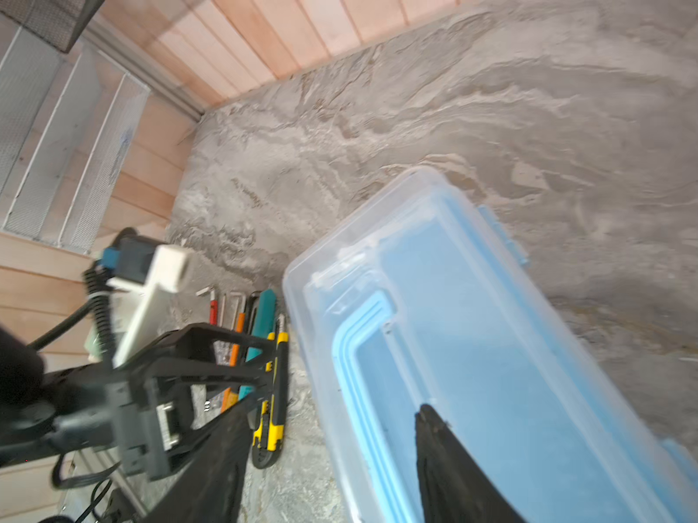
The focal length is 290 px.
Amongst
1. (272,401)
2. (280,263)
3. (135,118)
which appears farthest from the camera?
(135,118)

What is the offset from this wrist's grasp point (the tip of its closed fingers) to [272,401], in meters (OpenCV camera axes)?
(-0.083, 0.105, 0.246)

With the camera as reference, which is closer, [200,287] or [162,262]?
[162,262]

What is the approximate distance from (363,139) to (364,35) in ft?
0.637

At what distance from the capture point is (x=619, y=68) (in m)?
0.265

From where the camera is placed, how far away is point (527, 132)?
0.948 feet

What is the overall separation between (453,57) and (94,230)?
632mm

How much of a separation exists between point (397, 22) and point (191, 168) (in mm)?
504

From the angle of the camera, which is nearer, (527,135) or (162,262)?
(162,262)

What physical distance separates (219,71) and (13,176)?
408 millimetres

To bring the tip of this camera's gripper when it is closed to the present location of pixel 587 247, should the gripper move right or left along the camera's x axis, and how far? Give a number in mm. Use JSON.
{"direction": "right", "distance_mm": 194}

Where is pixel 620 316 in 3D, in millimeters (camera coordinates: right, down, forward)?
(192, 36, 224)

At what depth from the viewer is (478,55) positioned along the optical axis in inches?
13.30

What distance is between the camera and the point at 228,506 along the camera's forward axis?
0.077 metres

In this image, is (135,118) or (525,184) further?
(135,118)

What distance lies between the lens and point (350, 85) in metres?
0.435

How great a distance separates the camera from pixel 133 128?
54.0cm

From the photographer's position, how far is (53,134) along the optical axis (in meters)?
0.485

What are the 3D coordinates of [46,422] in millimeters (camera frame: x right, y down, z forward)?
(-205, 102, 183)

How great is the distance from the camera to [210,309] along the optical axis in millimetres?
465

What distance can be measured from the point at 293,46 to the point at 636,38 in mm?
453

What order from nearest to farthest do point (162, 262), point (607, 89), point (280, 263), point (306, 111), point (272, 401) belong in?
point (162, 262) → point (607, 89) → point (272, 401) → point (280, 263) → point (306, 111)

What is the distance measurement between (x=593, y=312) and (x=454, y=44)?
31.2cm

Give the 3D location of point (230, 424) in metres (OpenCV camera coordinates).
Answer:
(-0.033, 0.043, 0.081)

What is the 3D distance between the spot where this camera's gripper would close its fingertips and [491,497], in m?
0.049

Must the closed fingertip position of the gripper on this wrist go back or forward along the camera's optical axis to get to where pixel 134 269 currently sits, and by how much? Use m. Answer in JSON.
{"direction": "forward", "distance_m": 0.107}

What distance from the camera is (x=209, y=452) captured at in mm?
71
